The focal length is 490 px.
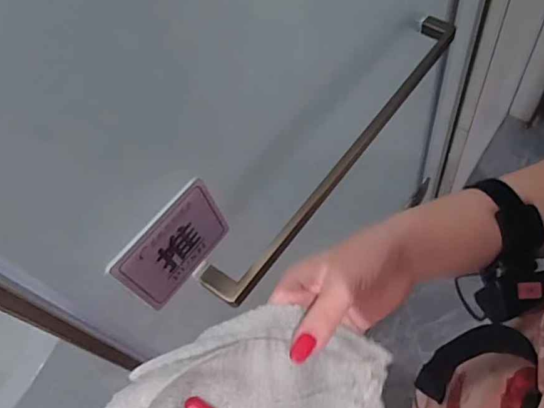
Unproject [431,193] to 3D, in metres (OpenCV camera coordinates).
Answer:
(0.409, -0.026, 1.199)

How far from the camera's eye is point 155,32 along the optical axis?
82.0 cm

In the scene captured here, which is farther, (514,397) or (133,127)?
(133,127)

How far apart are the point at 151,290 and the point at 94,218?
55.5cm

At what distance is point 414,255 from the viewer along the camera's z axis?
1.133ft

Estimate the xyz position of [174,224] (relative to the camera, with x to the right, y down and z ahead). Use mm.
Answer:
(-77, 16, 410)

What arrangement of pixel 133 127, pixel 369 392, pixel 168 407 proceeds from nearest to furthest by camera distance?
pixel 168 407
pixel 369 392
pixel 133 127

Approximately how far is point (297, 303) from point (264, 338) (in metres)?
0.033

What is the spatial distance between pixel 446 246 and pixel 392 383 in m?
1.078

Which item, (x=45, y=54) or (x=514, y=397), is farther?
(x=45, y=54)

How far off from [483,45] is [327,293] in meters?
0.874

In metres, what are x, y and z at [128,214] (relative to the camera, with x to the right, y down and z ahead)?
(-0.263, 0.018, 0.957)

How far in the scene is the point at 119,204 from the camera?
37.13 inches

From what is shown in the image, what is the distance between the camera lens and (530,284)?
1.179 feet

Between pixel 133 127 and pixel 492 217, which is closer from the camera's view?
pixel 492 217

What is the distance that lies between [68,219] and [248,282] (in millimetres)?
560

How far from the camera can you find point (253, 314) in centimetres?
33.6

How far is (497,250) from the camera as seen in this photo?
0.357m

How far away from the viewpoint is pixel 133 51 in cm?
82.8

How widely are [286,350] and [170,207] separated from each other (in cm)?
15.0

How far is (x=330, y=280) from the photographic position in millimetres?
321

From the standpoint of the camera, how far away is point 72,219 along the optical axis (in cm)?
93.4

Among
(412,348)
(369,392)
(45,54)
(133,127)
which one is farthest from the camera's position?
(412,348)
